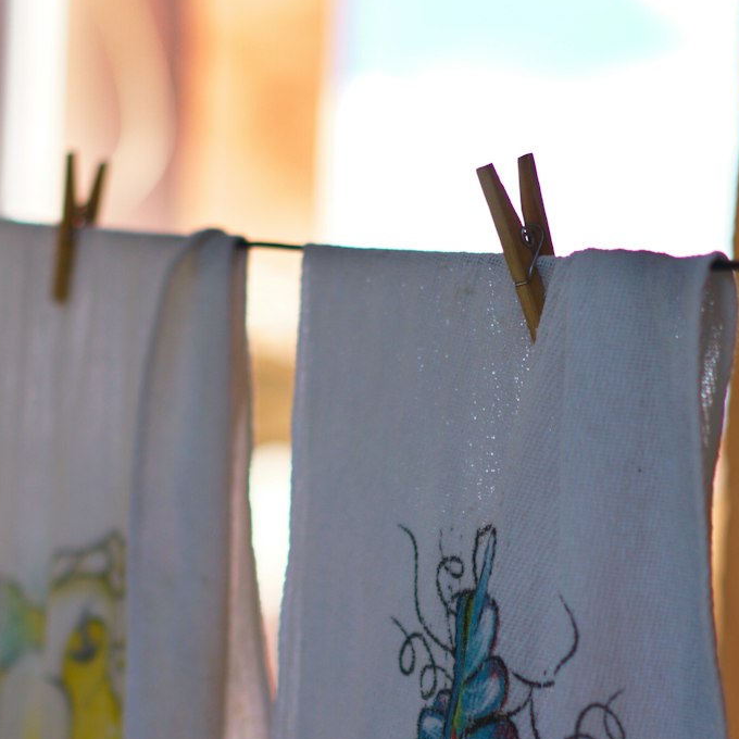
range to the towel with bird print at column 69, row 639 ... 1.056 m
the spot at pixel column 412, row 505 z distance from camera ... 0.882 m
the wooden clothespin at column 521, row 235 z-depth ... 0.814 m
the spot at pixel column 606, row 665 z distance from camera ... 0.800 m
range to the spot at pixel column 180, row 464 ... 0.980 m
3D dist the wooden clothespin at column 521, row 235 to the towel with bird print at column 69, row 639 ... 0.347 m
